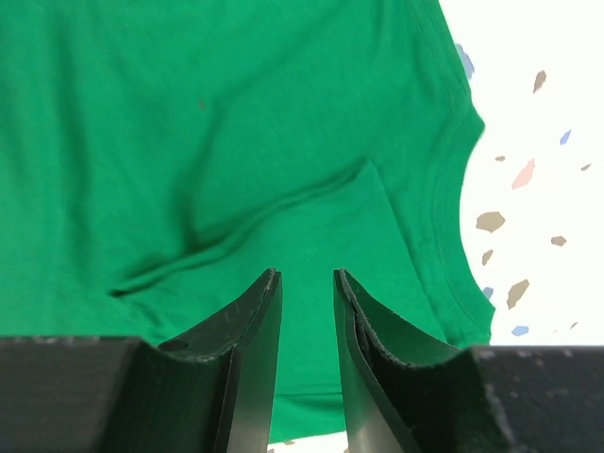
Q1. aligned with the green cloth @ (x=193, y=145) within 35 mm? Yes or no?
A1. no

Q2. Depth estimate for the green cloth @ (x=193, y=145), please. Tell me briefly.
A2. Roughly 191 mm.

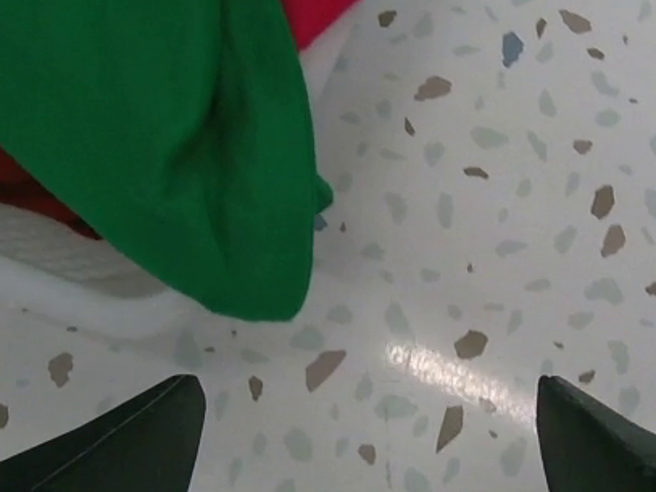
Q3. Depth estimate for the green cloth @ (x=107, y=29), please. Tell me briefly.
A3. Roughly 219 mm.

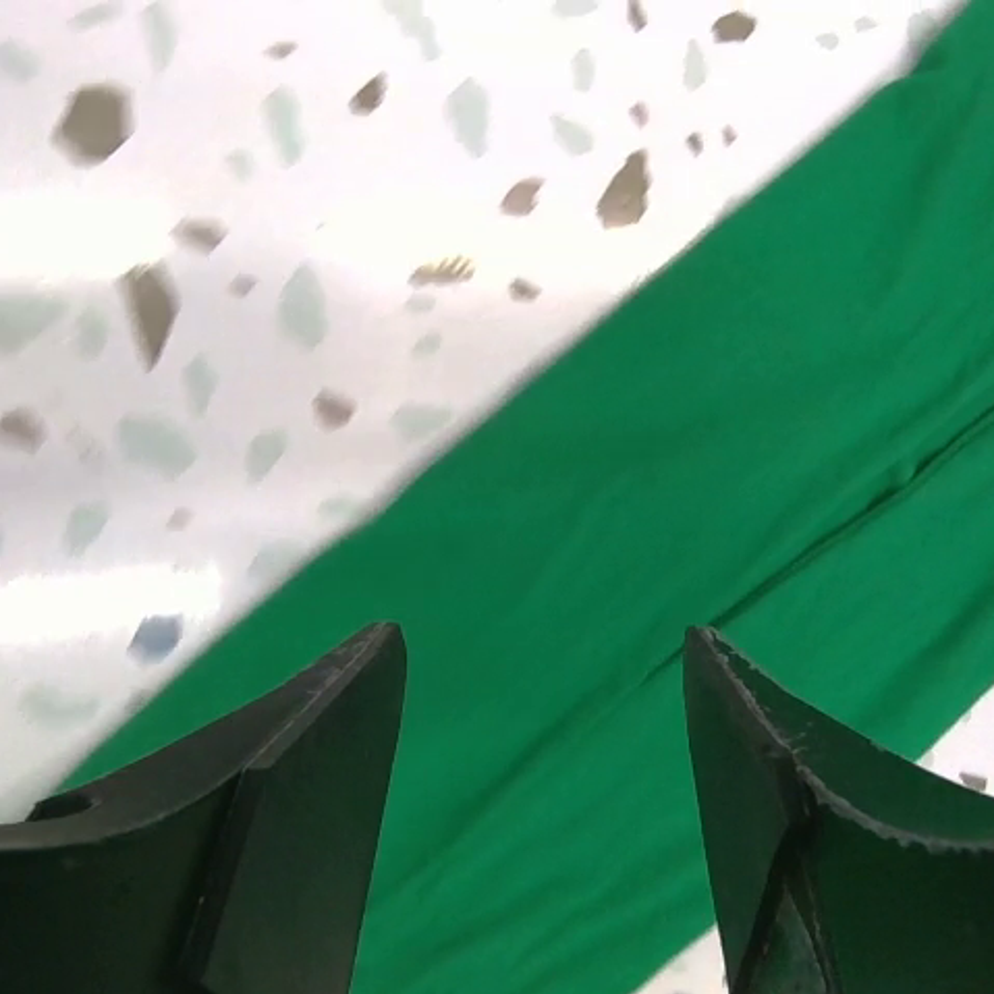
Q4. Depth estimate for the green cloth @ (x=870, y=434), please. Tell me briefly.
A4. Roughly 286 mm.

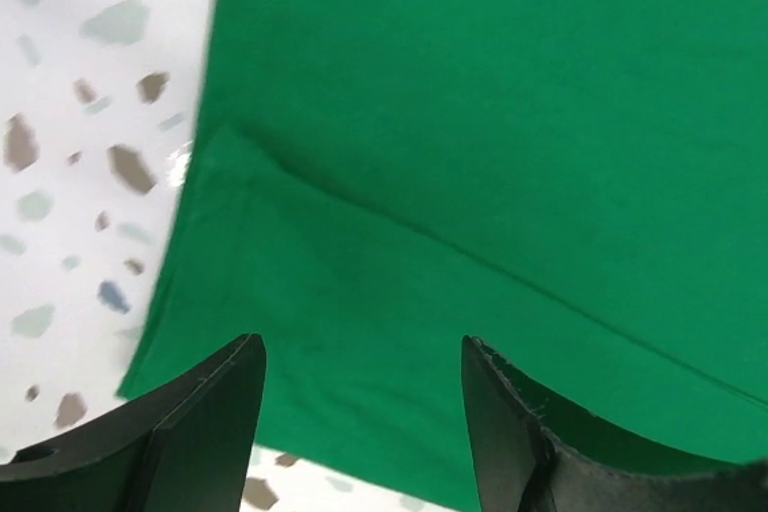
Q5. Depth estimate for the green cloth @ (x=530, y=139), please. Tell me briefly.
A5. Roughly 204 mm.

